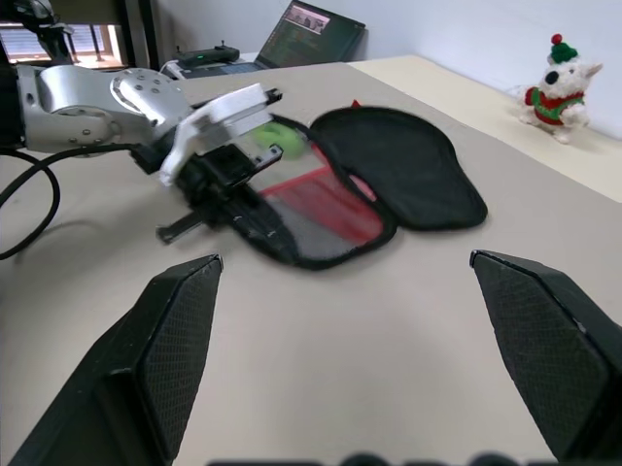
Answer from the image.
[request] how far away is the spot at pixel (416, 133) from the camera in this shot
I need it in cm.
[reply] Around 50.3 cm
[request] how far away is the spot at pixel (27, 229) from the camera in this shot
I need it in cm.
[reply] Around 31.1 cm
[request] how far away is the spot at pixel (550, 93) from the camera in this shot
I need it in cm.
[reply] Around 51.8 cm
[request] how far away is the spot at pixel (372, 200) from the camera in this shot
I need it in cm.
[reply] Around 37.9 cm
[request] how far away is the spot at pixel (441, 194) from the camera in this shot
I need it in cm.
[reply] Around 39.1 cm
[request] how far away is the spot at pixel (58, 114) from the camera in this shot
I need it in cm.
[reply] Around 26.4 cm
